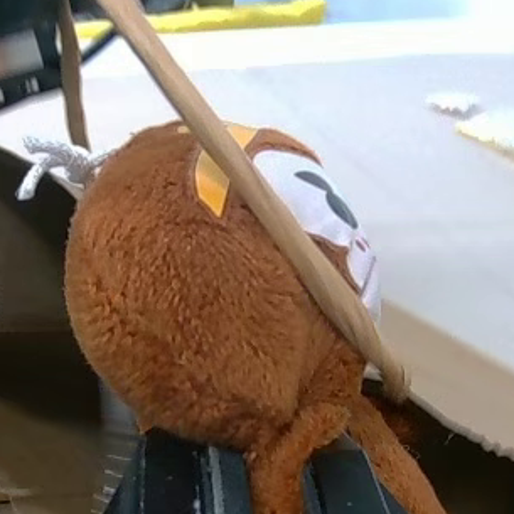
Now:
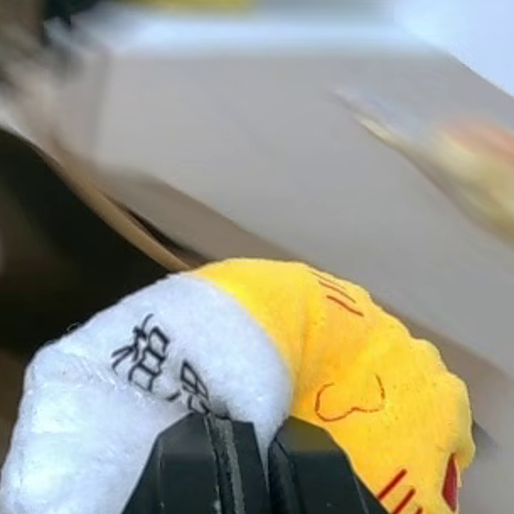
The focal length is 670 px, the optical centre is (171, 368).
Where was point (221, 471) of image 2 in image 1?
on the gripper
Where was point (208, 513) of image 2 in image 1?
on the gripper
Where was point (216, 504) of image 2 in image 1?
on the gripper
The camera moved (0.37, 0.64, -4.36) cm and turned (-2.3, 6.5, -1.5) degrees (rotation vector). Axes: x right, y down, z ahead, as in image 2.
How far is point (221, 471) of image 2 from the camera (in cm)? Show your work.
In image 1: it moves with the camera, so can't triangulate
Estimated depth ≈ 8.2 cm
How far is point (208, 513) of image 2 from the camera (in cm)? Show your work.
In image 1: it moves with the camera, so can't triangulate
Estimated depth ≈ 7.0 cm
